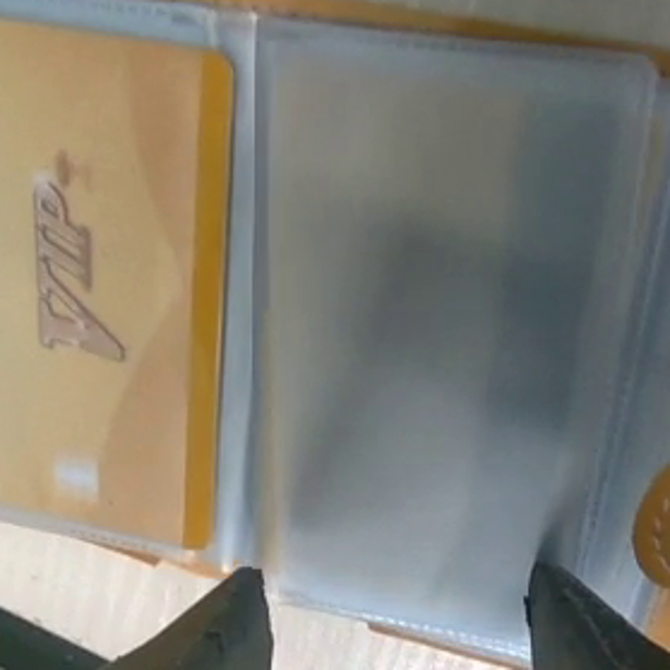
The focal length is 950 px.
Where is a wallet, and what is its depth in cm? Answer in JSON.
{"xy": [366, 301], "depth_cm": 14.3}
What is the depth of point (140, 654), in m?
0.106
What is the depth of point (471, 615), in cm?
16.2
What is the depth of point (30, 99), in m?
0.145
